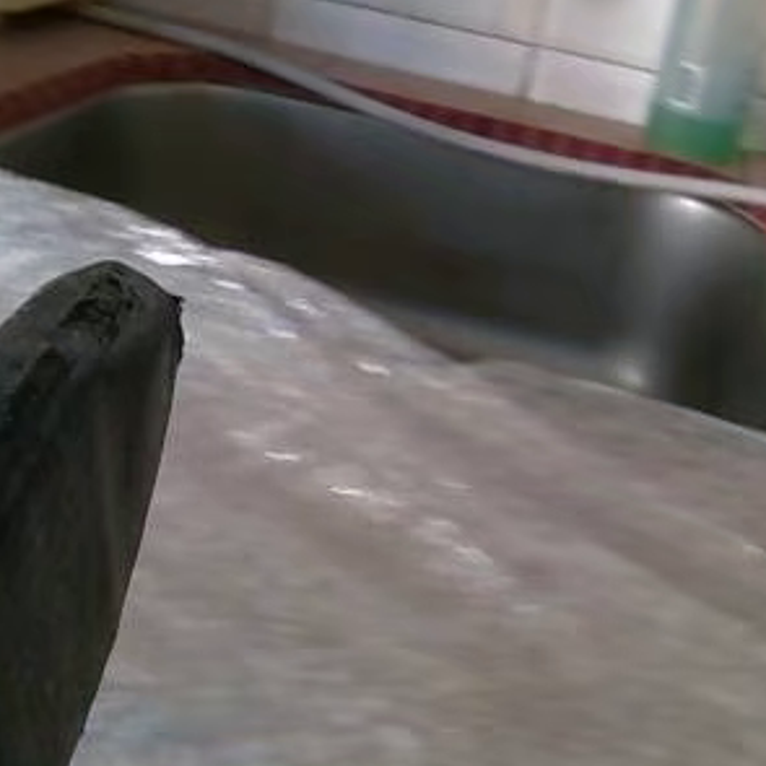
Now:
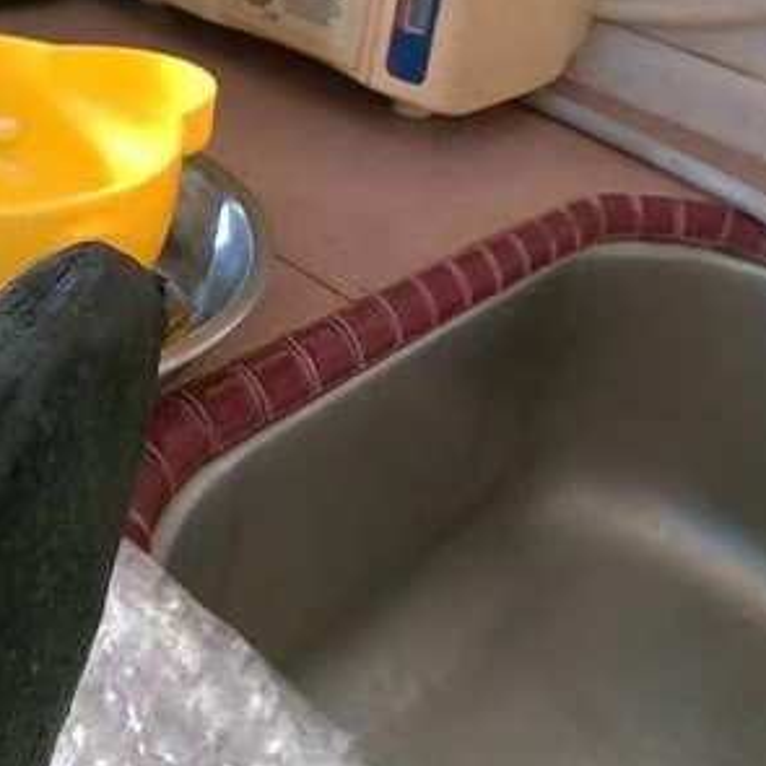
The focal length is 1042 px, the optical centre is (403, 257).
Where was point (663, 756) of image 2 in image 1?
hidden
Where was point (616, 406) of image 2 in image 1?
[167, 195]
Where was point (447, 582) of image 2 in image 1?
hidden
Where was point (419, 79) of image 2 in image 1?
out of view
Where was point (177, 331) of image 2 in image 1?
out of view
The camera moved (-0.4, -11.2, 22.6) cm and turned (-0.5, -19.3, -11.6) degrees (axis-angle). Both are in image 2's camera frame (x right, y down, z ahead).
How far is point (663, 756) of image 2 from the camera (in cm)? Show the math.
In image 1: hidden, so can't triangulate
Estimated depth ≈ 37.5 cm
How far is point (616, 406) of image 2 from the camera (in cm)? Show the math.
In image 1: (167, 195)
Lens distortion: small
Corrected for the turn = (167, 195) rotated by (0.5, 19.3, 11.6) degrees = (538, 177)
Shift in y = 177 − 406 = -229 px
Pixels from centre = 177 − 257 = -80 px
Depth = (focal length × move down − pixels from centre × move ahead) ÷ shift = (1042 × (-11.2) − (-80) × 22.6) ÷ (-229) = (-11670.4 − (-1808)) ÷ (-229) = -9862.4 ÷ (-229) = 43.1 cm
